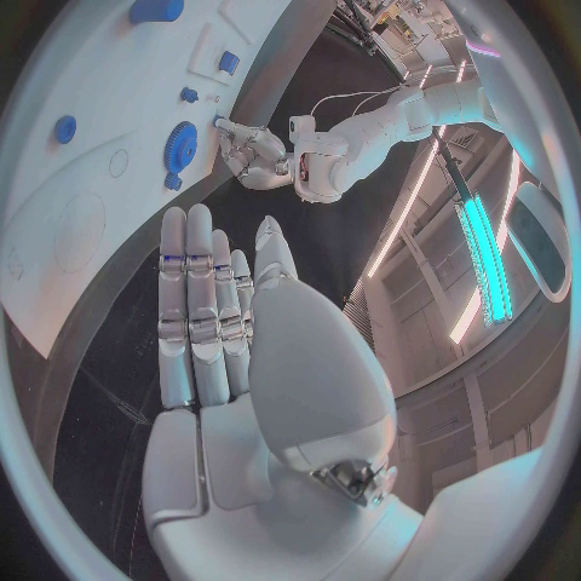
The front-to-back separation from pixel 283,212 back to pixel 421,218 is 1.57 m.
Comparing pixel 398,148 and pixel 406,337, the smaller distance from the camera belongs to pixel 398,148.
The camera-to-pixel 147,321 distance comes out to 0.56 m.
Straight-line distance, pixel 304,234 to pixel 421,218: 3.29 m.
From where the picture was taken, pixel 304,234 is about 1.19 m away.
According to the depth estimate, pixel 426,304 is 2.06 m from the camera.
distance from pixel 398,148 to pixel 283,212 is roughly 1.11 m
